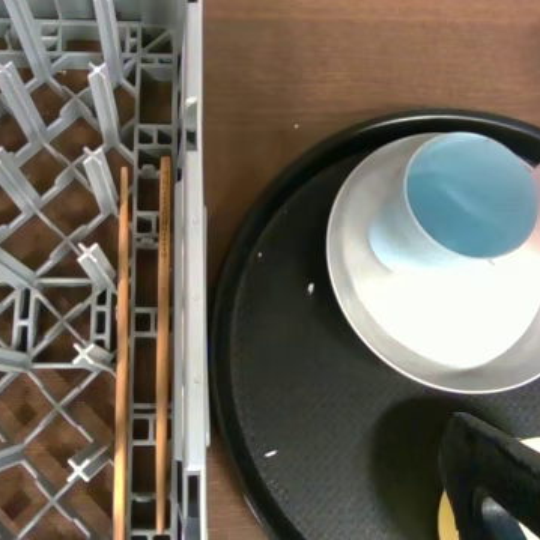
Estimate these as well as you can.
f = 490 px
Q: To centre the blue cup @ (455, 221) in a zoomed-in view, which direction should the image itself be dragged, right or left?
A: left
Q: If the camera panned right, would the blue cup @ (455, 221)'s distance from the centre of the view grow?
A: no
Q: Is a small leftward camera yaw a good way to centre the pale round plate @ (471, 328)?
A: no
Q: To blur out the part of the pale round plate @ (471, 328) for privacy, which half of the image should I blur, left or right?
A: right
